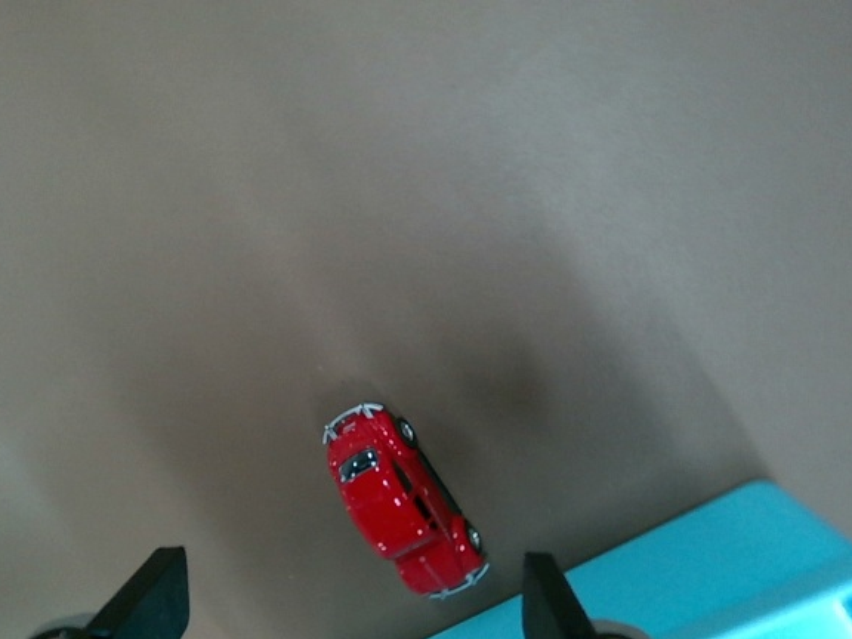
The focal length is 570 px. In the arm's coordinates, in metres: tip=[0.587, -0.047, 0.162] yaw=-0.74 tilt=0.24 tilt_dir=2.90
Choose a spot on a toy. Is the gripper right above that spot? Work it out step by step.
Toy: at (400, 503)
Where the gripper would land: (438, 398)
Offset right in the picture ~ -0.012 m
Offset up in the picture ~ -0.040 m
Picture right, in the arm's axes = (cos(yaw), sin(yaw)) = (cos(-0.74), sin(-0.74)) = (0.738, -0.674)
Picture up, in the arm's axes = (-sin(yaw), cos(yaw)) = (0.674, 0.738)
Move = offset right * picture right + offset up * picture up = -0.012 * (0.738, -0.674) + (-0.040) * (0.674, 0.738) = (-0.036, -0.021) m
Target = tip + move = (0.587, -0.047) + (-0.036, -0.021) = (0.551, -0.068) m
Distance to move = sqrt((-0.036)**2 + (-0.021)**2) = 0.042 m
Lined up (within 0.02 m)? 0.042 >= 0.02, so no
